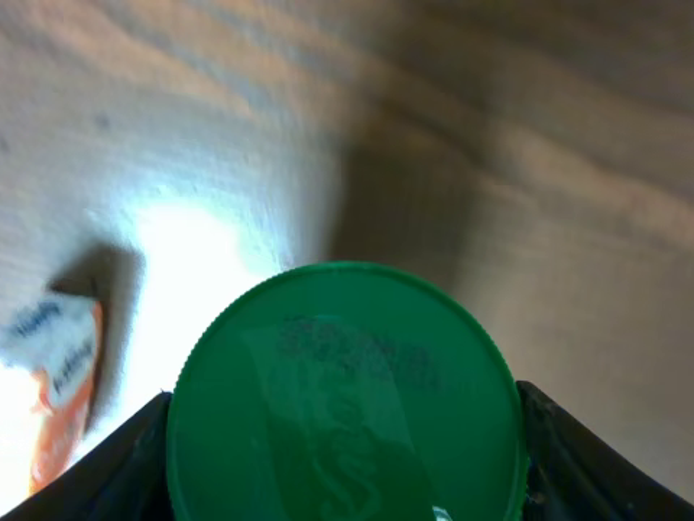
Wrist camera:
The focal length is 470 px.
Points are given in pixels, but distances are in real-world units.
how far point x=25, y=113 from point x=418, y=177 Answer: 5.6 inches
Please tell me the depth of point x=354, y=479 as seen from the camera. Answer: 3.0 inches
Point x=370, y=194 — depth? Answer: 7.0 inches
